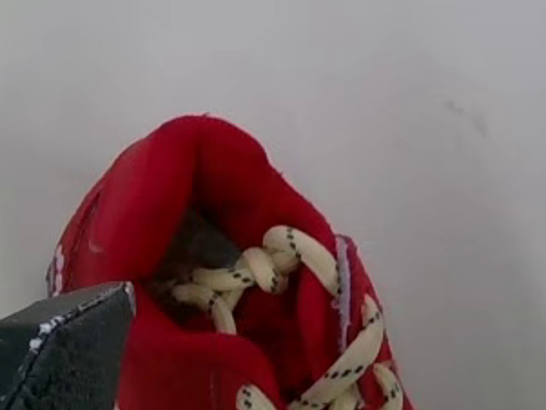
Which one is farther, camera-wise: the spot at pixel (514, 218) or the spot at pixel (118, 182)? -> The spot at pixel (514, 218).
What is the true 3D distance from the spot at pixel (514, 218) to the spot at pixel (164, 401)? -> 17.9cm.
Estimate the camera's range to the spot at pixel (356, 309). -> 14.7cm.
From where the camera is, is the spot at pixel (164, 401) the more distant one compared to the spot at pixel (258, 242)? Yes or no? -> No.
